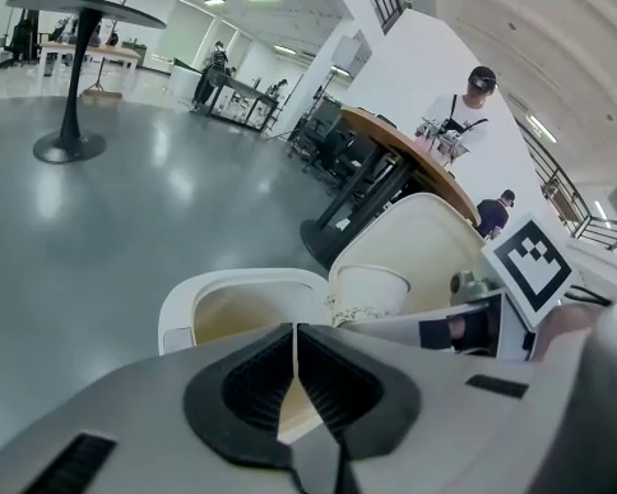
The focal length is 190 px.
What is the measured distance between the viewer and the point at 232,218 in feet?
3.03

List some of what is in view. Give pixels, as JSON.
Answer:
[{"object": "bin", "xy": [240, 304]}, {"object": "pedestal table", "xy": [73, 102]}]

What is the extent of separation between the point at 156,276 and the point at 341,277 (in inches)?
23.00

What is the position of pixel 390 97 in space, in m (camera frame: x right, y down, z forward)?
(1.357, -2.328, 2.446)

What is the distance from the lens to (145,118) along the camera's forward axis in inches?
42.62

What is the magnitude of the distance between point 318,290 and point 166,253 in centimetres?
58.9

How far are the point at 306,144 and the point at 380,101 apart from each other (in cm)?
143.4

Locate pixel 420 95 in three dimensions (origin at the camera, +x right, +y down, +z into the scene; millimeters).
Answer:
(1792, -2303, 2273)

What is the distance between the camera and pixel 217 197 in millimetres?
970

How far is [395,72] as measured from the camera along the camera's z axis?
7.501 ft

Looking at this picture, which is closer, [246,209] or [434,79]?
[246,209]

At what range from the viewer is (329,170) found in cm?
257.6

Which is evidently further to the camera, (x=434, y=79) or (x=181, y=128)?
(x=434, y=79)

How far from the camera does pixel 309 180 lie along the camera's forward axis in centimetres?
205.2

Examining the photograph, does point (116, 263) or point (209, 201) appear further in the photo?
point (209, 201)

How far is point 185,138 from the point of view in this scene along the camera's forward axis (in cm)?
121.4

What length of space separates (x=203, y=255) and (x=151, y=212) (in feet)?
1.02

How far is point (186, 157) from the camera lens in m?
1.06
